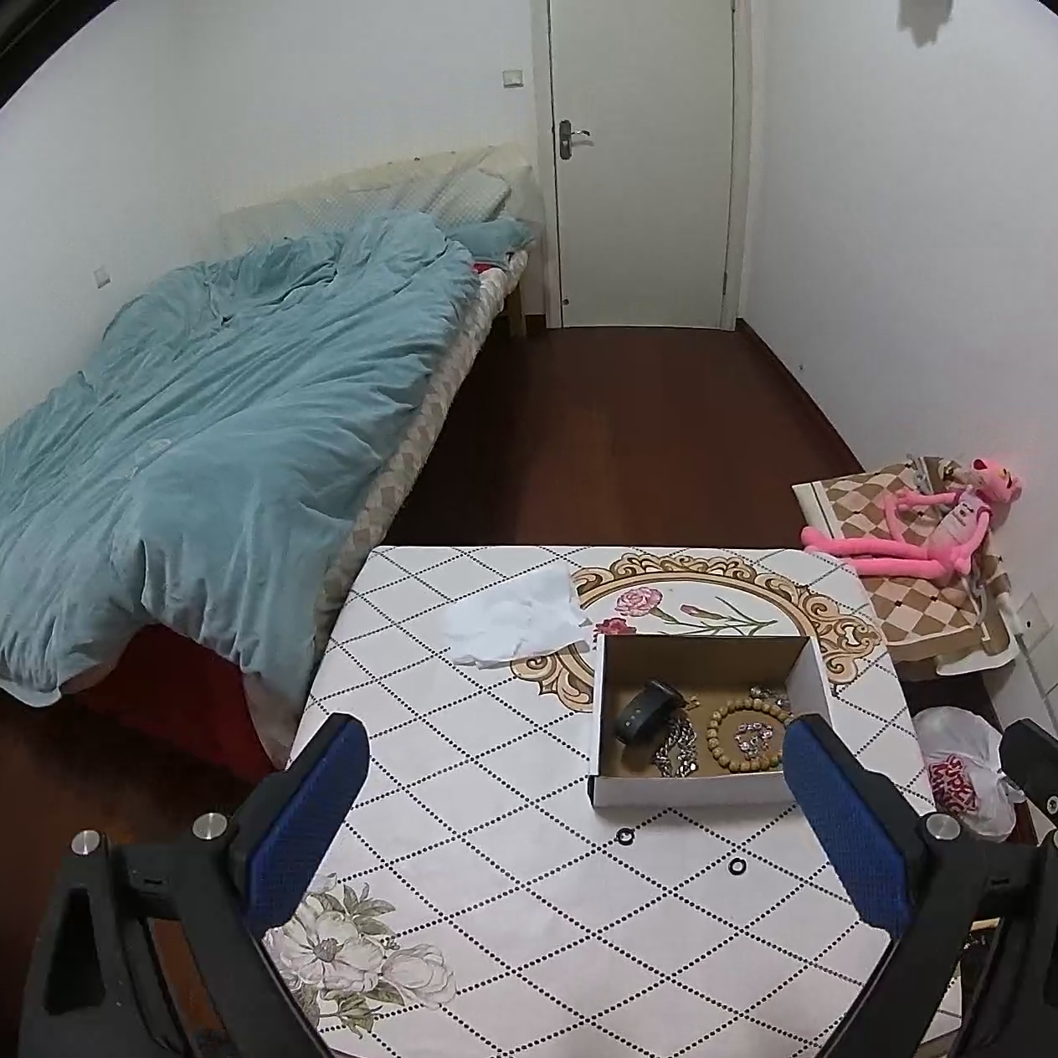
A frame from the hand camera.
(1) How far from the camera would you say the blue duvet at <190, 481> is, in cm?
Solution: 40.9 centimeters
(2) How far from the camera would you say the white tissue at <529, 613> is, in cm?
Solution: 48.6 centimeters
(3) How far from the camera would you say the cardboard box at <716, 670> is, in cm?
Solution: 41.5 centimeters
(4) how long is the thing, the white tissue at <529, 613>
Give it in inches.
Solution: 5.1 inches
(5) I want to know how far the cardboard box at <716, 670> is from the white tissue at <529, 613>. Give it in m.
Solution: 0.182 meters
